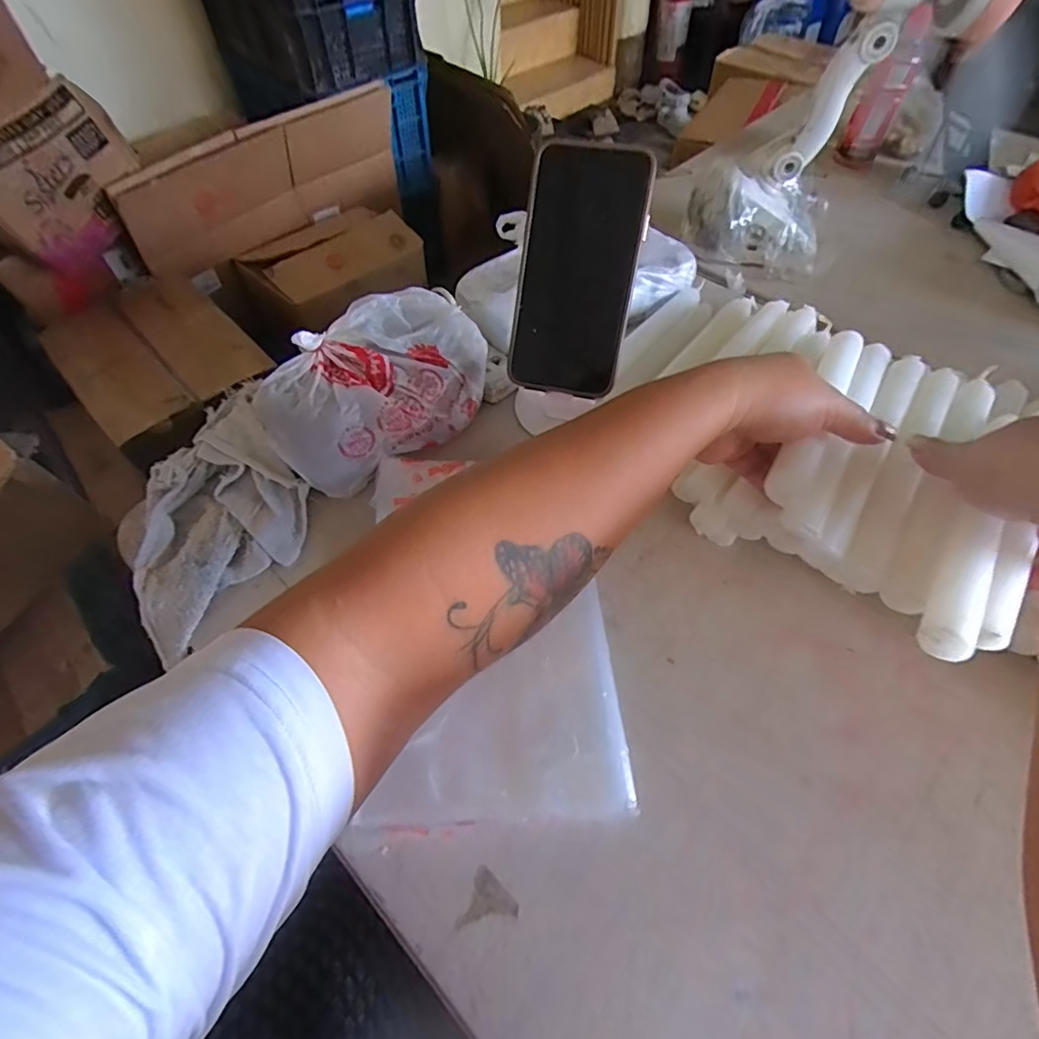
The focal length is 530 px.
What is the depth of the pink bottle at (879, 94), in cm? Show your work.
Edges: (927, 7), (849, 162)
Physical size across the line of sight ≈ 21.6 cm
Size in the image = √((927 - 849)² + (162 - 7)²) = 174 px
Depth = focal length × physical size / size in the image = 530 × 21.6 / 174 = 65.8 cm
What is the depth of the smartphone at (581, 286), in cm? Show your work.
Edges: (601, 143), (564, 394)
Physical size across the line of sight ≈ 17.9 cm
Size in the image = √((601 - 564)² + (394 - 143)²) = 254 px
Depth = focal length × physical size / size in the image = 530 × 17.9 / 254 = 37.4 cm
